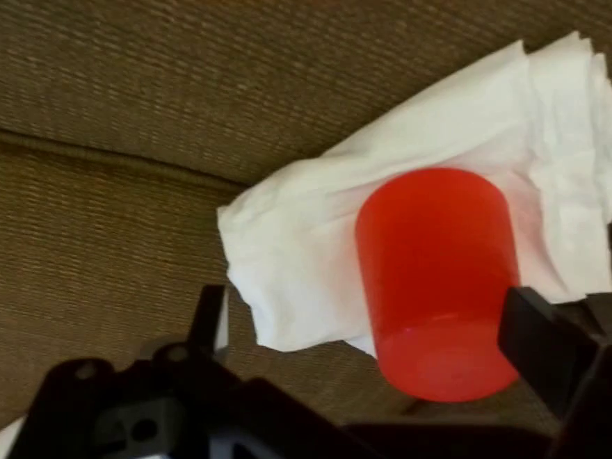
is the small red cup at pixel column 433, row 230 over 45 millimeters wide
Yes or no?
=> yes
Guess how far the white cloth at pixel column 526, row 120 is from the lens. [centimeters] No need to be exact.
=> 22 centimeters
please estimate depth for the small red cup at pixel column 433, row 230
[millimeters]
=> 215 millimeters
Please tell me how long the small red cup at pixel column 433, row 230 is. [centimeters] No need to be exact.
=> 10 centimeters
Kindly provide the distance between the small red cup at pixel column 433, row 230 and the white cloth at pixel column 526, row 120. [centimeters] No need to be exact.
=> 6 centimeters
